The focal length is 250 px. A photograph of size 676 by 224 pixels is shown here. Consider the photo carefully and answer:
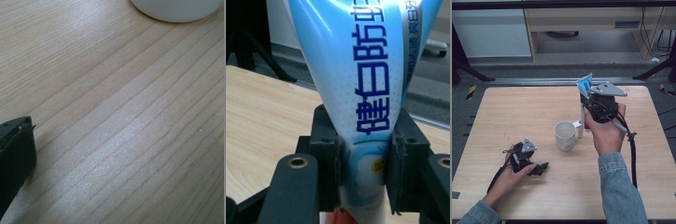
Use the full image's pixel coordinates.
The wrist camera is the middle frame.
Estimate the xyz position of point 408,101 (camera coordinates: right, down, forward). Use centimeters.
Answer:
(41.8, -6.2, 149.3)

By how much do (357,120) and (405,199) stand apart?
2.9cm

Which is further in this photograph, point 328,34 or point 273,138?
point 273,138

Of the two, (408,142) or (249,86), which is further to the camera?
(249,86)

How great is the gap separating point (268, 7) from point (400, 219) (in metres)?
1.631

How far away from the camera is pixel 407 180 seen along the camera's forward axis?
3.08 inches

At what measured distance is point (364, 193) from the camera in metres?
0.090

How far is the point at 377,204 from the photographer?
9.4cm

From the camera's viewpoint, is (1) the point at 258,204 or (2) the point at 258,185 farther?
(2) the point at 258,185

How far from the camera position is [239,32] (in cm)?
149.3

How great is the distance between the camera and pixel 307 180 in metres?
0.064

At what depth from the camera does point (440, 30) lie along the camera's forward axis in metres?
1.368

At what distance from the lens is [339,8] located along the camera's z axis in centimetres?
7.2

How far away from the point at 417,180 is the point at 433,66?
1880 millimetres

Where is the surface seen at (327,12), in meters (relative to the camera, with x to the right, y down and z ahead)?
(-0.003, -0.029, 0.072)

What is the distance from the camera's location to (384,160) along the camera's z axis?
3.42 inches
